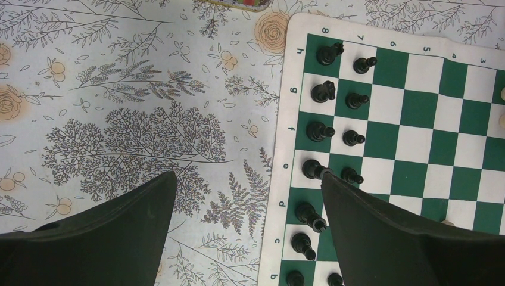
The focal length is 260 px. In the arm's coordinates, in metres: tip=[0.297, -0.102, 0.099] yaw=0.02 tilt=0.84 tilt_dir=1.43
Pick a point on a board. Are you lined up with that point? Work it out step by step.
Board: at (428, 160)
Where the gripper would land if lowered straight down: (234, 161)
Error right in the image: about 0.208 m
Error up in the image: about -0.002 m
Image right, in the arm's axes = (cos(yaw), sin(yaw)) = (cos(0.02), sin(0.02)) = (1.000, 0.020)
Image up, in the arm's axes = (-sin(yaw), cos(yaw)) = (-0.020, 1.000)
Move = error right * image right + error up * image up = 0.208 * (1.000, 0.020) + (-0.002) * (-0.020, 1.000) = (0.208, 0.002) m
Target = tip + move = (0.297, -0.102) + (0.208, 0.002) = (0.505, -0.100) m
Distance to move = sqrt(0.208^2 + 0.002^2) = 0.208 m
Lined up (within 0.02 m)? 0.208 >= 0.02, so no
